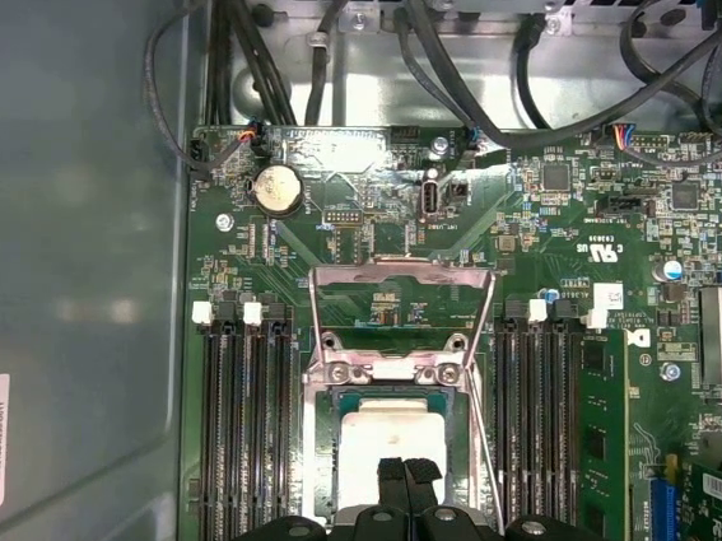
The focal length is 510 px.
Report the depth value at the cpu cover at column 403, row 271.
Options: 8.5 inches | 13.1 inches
8.5 inches
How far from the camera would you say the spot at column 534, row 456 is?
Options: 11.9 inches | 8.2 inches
8.2 inches
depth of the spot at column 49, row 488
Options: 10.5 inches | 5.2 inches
5.2 inches
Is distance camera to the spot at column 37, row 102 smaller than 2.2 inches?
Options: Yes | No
No
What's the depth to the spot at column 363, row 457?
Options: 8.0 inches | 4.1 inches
8.0 inches
